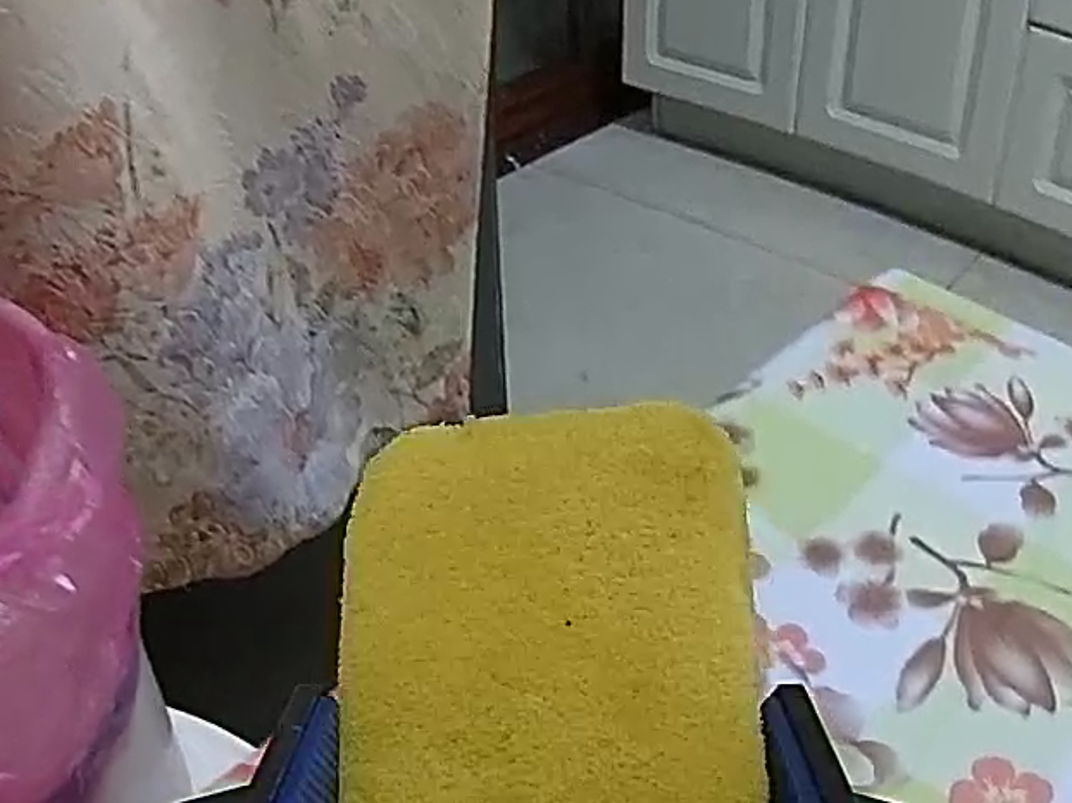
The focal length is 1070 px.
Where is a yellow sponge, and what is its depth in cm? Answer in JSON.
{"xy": [547, 590], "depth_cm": 12.4}
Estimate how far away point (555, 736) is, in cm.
11.3
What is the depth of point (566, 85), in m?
2.008
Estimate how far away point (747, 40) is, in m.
1.736
